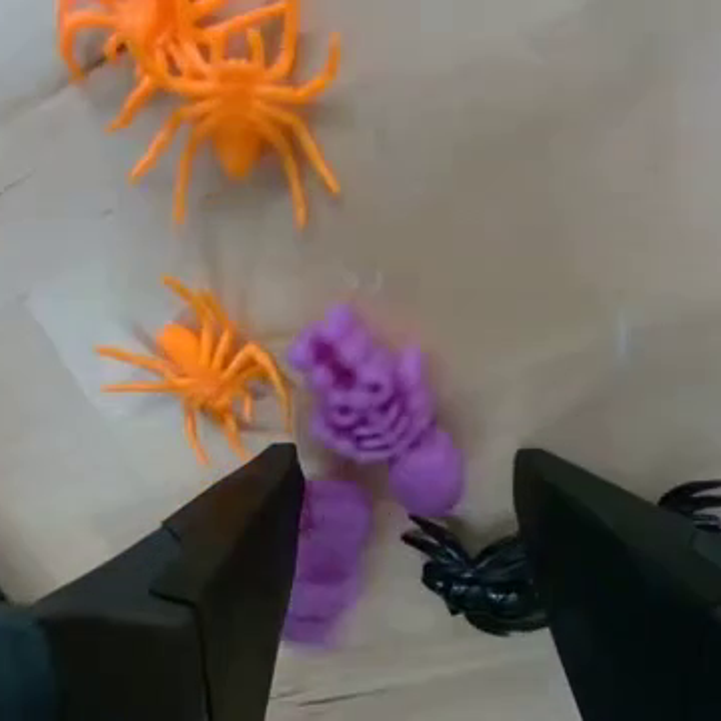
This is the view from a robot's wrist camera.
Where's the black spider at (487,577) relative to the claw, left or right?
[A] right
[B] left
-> [A]
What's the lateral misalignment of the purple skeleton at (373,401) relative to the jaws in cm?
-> 0.8 centimeters left
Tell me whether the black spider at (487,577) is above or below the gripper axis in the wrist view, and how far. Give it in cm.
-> 1.7 centimeters down
